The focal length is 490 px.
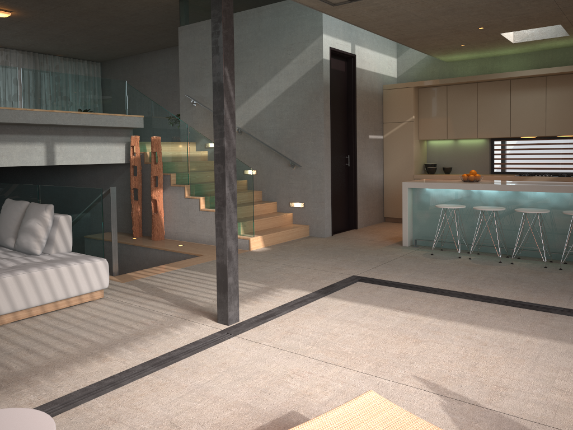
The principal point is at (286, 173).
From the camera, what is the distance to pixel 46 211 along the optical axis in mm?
4760

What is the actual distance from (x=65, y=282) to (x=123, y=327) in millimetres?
801

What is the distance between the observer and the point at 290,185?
26.5 feet

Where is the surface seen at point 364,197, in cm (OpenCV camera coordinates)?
(138, 43, 872)

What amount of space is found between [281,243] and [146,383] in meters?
4.41

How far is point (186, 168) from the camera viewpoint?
7614 millimetres

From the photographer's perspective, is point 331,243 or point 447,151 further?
point 447,151

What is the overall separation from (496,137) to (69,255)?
6.77 m

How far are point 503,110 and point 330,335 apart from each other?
602 centimetres

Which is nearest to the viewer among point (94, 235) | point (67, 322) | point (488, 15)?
point (67, 322)

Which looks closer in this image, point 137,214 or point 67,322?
point 67,322

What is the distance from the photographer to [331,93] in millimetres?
7788

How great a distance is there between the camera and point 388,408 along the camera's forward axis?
2.05 m

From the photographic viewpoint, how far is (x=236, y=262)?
3.88m

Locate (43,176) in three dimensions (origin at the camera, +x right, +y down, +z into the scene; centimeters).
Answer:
(-496, 5, 1010)

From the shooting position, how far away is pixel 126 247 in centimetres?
756

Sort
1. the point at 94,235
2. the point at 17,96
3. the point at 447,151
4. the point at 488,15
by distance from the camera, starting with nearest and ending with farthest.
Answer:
the point at 94,235 → the point at 488,15 → the point at 17,96 → the point at 447,151

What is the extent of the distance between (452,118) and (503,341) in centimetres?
582

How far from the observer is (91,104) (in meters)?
7.54

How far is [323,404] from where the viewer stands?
264cm

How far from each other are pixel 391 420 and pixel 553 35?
6.98 metres

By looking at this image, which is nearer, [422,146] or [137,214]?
[137,214]

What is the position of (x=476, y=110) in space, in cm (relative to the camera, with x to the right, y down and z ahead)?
(325, -108, 845)
